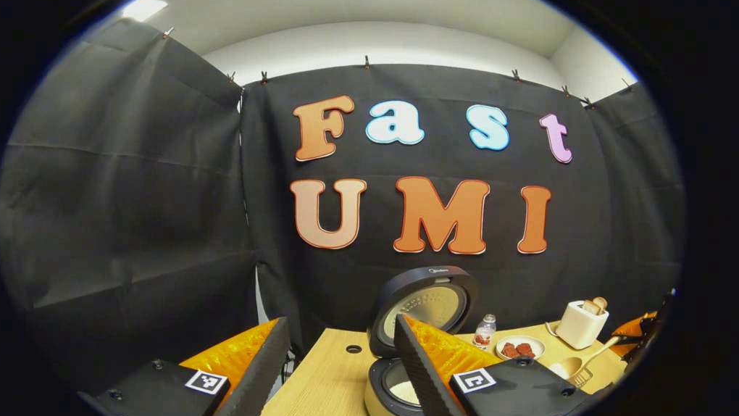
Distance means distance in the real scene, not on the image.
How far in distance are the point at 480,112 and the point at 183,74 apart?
114.5 centimetres

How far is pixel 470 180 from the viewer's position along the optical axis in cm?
80.1

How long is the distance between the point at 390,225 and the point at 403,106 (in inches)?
21.10

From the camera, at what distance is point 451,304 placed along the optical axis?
1.355 ft

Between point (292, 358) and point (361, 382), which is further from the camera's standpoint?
point (292, 358)

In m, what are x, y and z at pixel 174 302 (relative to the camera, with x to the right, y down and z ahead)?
(-0.544, 0.299, 0.428)

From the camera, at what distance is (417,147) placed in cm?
83.8

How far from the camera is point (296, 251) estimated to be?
3.009 feet

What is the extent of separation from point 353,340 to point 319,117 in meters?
1.019

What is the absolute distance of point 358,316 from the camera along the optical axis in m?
0.854

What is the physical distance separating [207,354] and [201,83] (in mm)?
999

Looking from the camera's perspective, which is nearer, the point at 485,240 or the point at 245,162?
the point at 485,240

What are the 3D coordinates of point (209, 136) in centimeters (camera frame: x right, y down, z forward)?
(-58.9, -32.5, 68.9)

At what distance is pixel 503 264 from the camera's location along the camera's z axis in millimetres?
771

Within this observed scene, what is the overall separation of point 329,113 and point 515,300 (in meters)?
1.170

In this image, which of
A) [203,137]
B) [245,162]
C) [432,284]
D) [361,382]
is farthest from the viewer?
[245,162]

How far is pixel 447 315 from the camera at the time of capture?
1.391ft

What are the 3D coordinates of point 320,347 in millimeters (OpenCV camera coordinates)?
(-156, 555, 664)

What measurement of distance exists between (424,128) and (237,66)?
1093 millimetres

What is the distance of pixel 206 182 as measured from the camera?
669mm

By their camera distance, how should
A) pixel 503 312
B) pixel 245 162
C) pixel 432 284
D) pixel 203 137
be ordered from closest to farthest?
pixel 432 284 < pixel 203 137 < pixel 503 312 < pixel 245 162

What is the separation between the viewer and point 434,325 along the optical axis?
425mm

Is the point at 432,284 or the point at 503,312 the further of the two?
the point at 503,312
